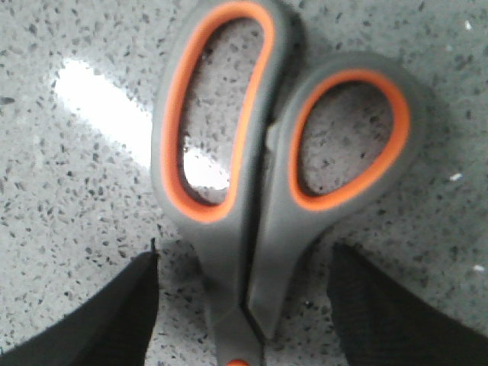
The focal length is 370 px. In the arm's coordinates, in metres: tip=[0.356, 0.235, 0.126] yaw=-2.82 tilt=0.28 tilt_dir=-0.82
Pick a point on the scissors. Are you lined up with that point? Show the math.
Scissors: pixel (249, 244)
Spot straight below the gripper: (249, 274)
Offset right in the picture ~ 0.001 m
Offset up in the picture ~ 0.009 m
Picture right, in the arm's axes = (cos(yaw), sin(yaw)) = (cos(-2.82), sin(-2.82)) = (-0.949, -0.316)
Picture up, in the arm's axes = (-sin(yaw), cos(yaw)) = (0.316, -0.949)
Move = offset right * picture right + offset up * picture up = 0.001 * (-0.949, -0.316) + 0.009 * (0.316, -0.949) = (0.002, -0.009) m
Goal = tip + move = (0.356, 0.235) + (0.002, -0.009) = (0.358, 0.226) m
Distance to move = sqrt(0.002**2 + (-0.009)**2) = 0.009 m
Lined up (within 0.02 m)? 0.009 < 0.02, so yes
